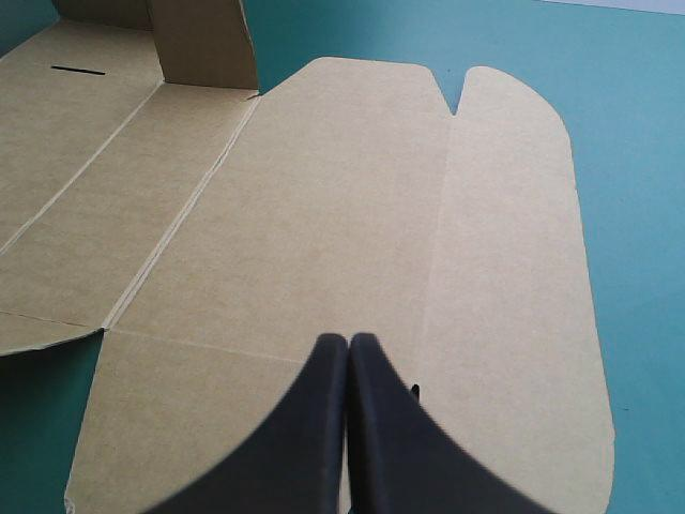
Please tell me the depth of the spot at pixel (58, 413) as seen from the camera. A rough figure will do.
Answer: That's 28 centimetres.
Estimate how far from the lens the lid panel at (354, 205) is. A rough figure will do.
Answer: The depth is 40 centimetres.
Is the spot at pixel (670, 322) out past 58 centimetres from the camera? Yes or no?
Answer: no
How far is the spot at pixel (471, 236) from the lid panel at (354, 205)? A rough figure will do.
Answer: 9 centimetres or so.
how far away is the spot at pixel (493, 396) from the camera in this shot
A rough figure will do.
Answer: I'd estimate 29 centimetres.
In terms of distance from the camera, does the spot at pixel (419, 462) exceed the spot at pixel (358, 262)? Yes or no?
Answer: no
